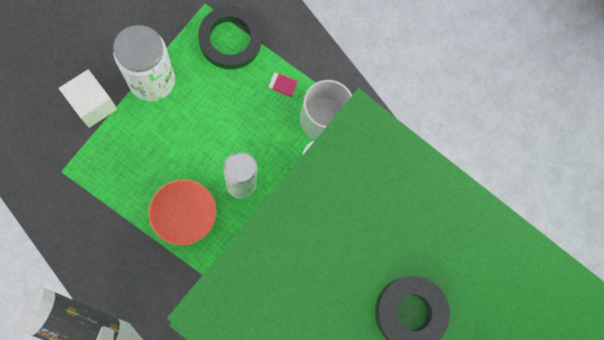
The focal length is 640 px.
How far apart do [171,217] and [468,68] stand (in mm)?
1313

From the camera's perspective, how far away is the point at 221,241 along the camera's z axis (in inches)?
44.00

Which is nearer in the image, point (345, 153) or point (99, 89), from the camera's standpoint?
point (345, 153)

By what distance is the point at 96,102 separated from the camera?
3.587 feet

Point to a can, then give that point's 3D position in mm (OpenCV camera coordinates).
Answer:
(240,175), at (-97, 9, 1010)

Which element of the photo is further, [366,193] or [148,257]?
[148,257]

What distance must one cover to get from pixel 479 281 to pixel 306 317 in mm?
165

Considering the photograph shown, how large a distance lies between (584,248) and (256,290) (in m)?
1.700

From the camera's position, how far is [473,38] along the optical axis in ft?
6.929

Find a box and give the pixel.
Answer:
(87, 98)

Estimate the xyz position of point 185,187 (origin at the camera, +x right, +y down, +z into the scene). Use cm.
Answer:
(-20.4, 3.2, 112.2)

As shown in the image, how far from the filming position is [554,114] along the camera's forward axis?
2076 mm

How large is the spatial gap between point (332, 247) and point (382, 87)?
59.75 inches

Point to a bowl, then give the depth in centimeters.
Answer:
(182,212), 111.9 centimeters

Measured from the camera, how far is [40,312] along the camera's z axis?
0.761 m

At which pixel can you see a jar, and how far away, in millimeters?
(144, 62), 1020 millimeters

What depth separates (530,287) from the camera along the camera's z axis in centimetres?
59.2

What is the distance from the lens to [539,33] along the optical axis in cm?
213.7

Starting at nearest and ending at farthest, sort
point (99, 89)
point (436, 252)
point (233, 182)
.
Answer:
1. point (436, 252)
2. point (233, 182)
3. point (99, 89)

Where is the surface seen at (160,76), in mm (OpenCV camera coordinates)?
(-236, -156, 1070)

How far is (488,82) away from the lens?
208.1cm
